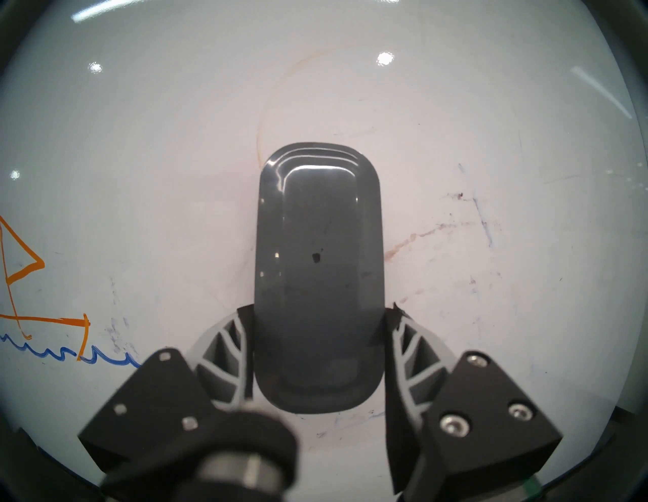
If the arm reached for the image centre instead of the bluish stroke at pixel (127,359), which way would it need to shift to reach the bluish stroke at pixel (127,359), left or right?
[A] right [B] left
B
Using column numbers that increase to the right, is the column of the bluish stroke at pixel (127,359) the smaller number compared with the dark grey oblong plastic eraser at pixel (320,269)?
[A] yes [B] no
A
